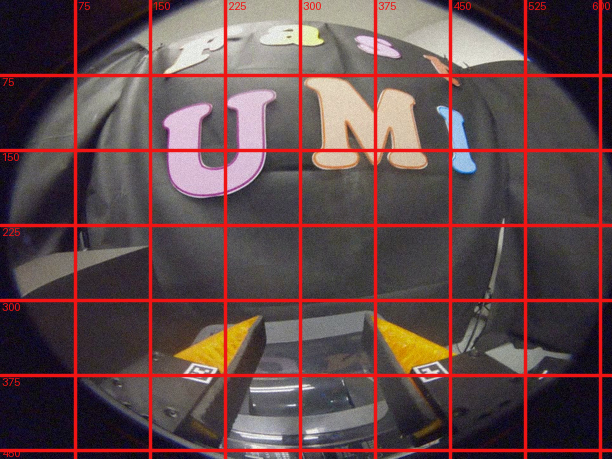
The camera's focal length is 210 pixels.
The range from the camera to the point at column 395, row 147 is 48cm.
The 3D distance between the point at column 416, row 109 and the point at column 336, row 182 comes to 40cm.
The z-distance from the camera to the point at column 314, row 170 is 47cm.
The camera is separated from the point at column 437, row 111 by 48cm.
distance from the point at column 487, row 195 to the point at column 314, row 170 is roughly 65cm
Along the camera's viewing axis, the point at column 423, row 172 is 50cm out.
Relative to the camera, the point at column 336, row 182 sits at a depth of 48cm.
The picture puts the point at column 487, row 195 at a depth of 54cm.
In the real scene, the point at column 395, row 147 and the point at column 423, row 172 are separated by 12cm, point to point.
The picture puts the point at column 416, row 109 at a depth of 47cm.
